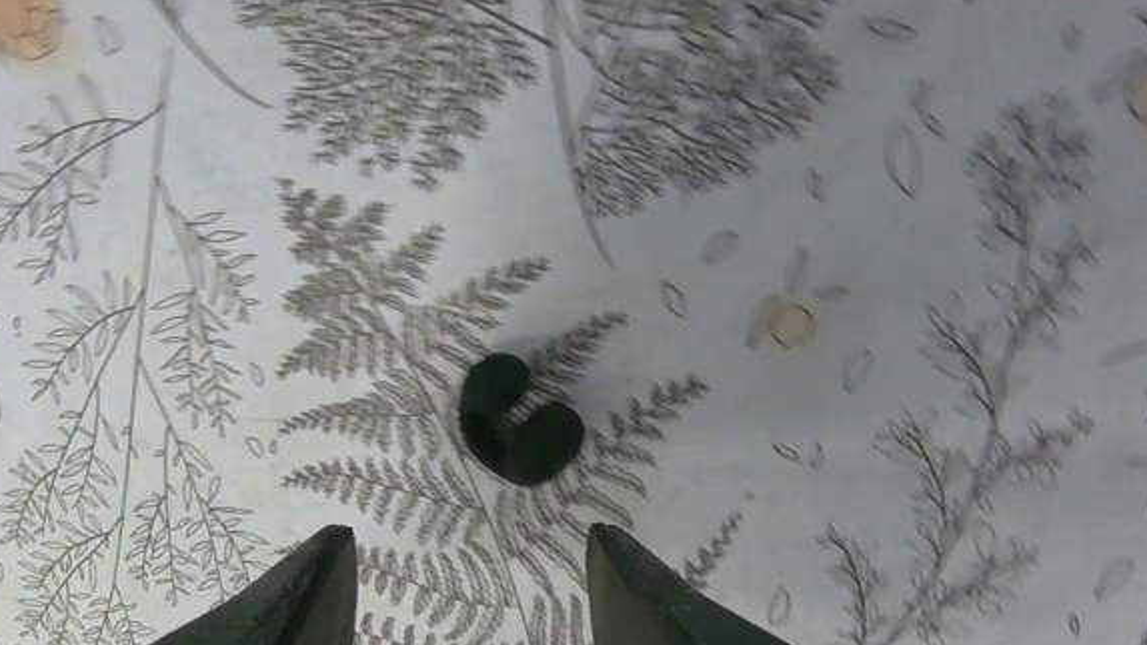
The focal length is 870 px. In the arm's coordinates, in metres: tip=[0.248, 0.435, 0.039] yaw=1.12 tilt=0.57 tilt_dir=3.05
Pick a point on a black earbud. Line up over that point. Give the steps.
Black earbud: pixel (521, 451)
Going straight down, the gripper lands at: (500, 484)
Offset right in the picture ~ 0.004 m
Offset up in the picture ~ 0.008 m
Picture right, in the arm's axes = (cos(yaw), sin(yaw)) = (cos(1.12), sin(1.12)) = (0.436, 0.900)
Picture up, in the arm's axes = (-sin(yaw), cos(yaw)) = (-0.900, 0.436)
Move = offset right * picture right + offset up * picture up = 0.004 * (0.436, 0.900) + 0.008 * (-0.900, 0.436) = (-0.005, 0.007) m
Target = tip + move = (0.248, 0.435) + (-0.005, 0.007) = (0.243, 0.442) m
Distance to move = sqrt((-0.005)**2 + 0.007**2) = 0.009 m
Lined up already (within 0.02 m)? 0.009 < 0.02, so yes
